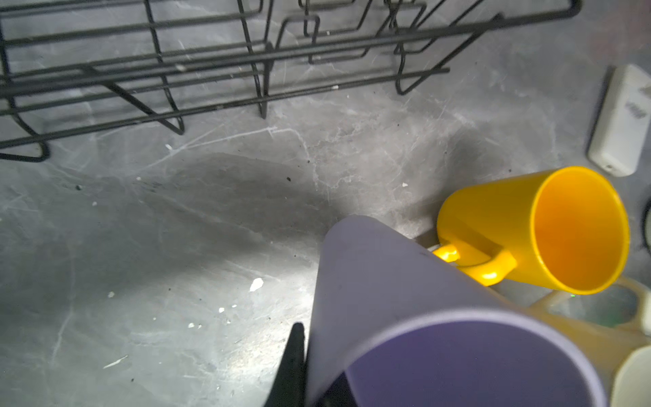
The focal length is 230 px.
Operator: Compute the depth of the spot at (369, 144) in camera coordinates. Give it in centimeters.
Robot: 23.7
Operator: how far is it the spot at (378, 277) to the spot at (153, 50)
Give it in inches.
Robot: 10.5
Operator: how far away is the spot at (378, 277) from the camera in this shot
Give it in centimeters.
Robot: 8.0
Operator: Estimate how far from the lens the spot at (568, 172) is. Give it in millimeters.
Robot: 151
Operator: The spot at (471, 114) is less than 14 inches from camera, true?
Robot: yes
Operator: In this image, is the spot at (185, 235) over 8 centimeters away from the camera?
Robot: yes
